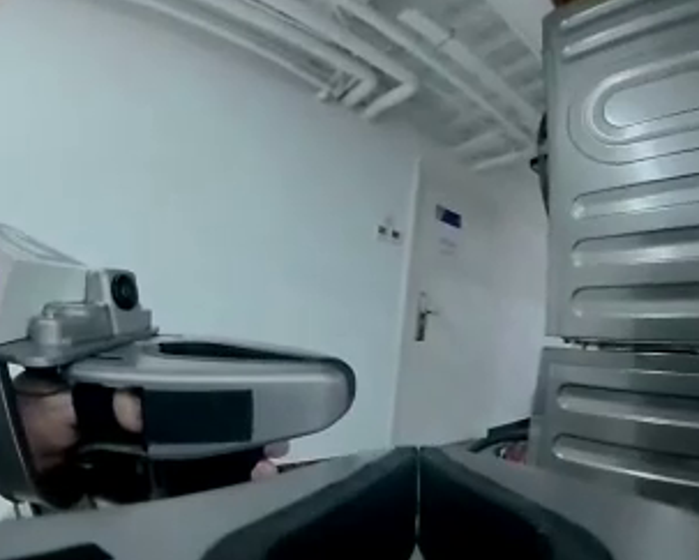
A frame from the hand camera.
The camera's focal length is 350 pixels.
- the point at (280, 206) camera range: 184.2 centimetres.
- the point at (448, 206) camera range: 247.9 centimetres.
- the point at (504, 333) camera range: 276.1 centimetres.
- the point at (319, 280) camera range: 194.0 centimetres.
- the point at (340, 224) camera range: 201.6 centimetres.
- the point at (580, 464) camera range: 46.7 centimetres.
